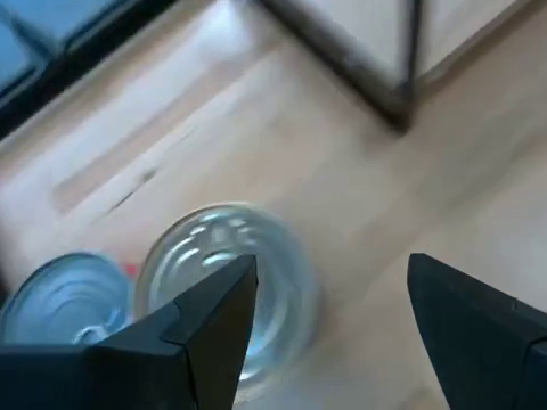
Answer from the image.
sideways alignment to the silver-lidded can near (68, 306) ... Left: 130 millimeters
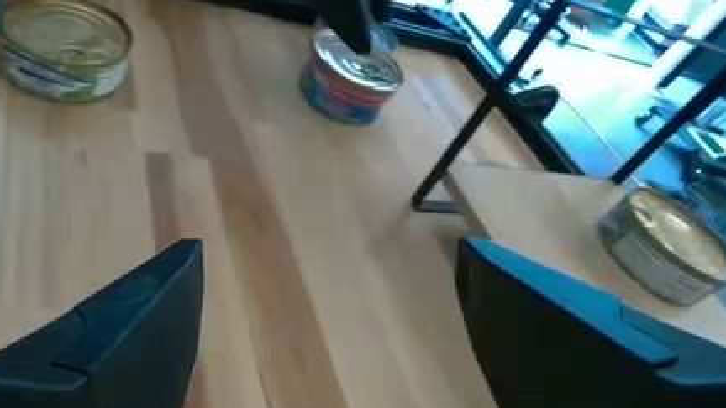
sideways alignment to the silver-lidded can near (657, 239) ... Right: 239 millimeters
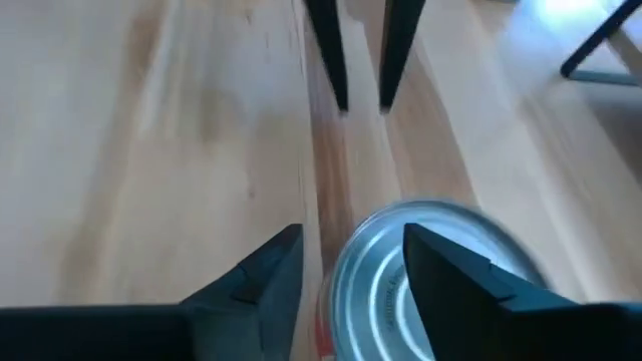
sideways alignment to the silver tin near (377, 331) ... Right: 6 millimeters
